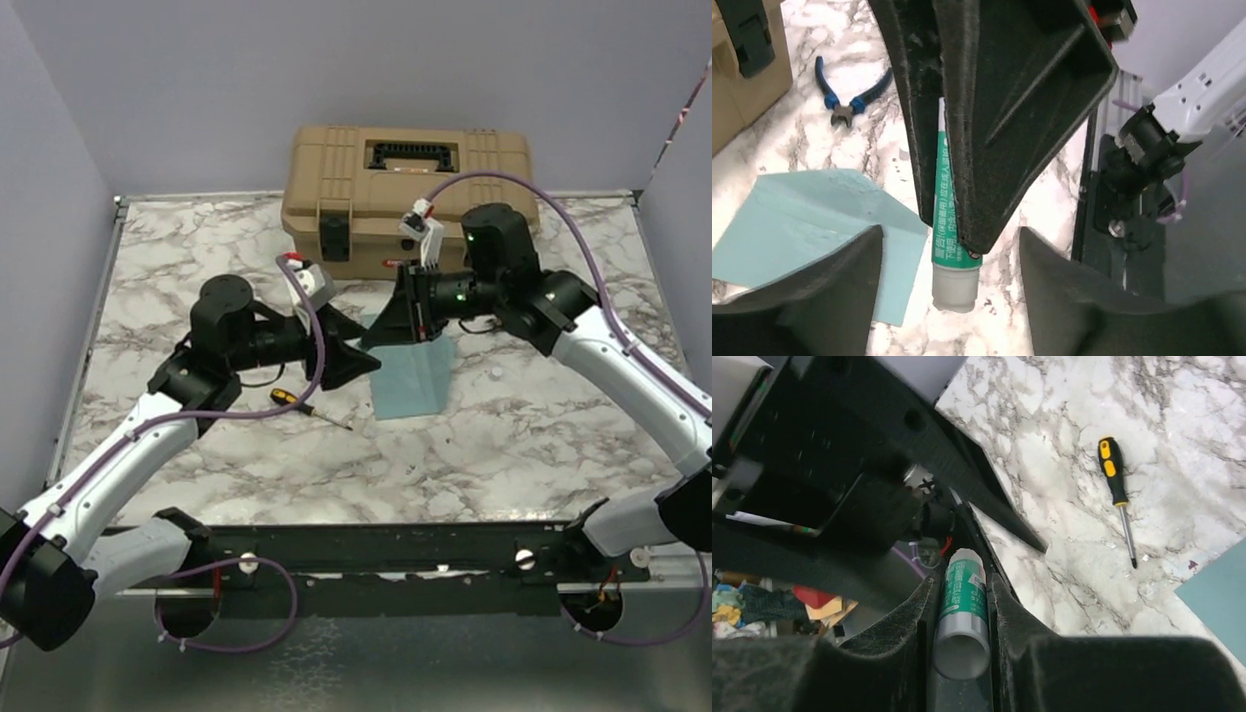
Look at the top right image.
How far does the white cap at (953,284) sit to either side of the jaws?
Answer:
Right by 0.2 cm.
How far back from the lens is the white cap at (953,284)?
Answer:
12.4 cm.
